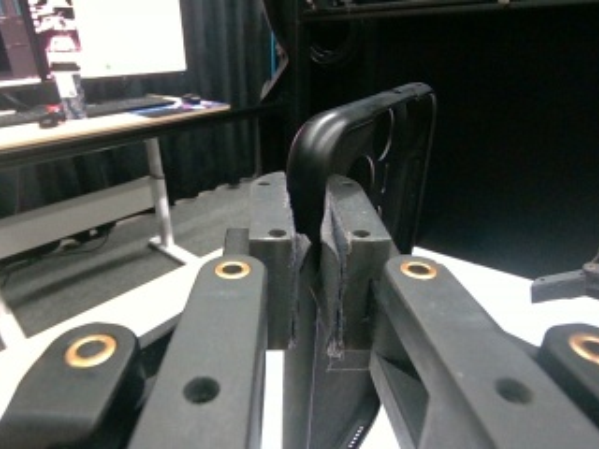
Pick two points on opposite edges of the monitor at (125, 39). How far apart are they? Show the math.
Physical size ~ 54.5 cm
Edges: (40, 39), (182, 39)
Size in pixels = 182 - 40 = 142 px
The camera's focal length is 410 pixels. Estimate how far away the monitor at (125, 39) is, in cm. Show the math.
Depth = focal length * physical size / size in pixels = 410 * 54.5 / 142 = 157.4 cm
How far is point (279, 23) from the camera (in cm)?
141.1
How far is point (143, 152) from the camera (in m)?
2.19
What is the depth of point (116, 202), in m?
1.84
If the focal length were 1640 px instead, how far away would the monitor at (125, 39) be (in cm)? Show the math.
Depth = focal length * physical size / size in pixels = 1640 * 54.5 / 142 = 629.4 cm
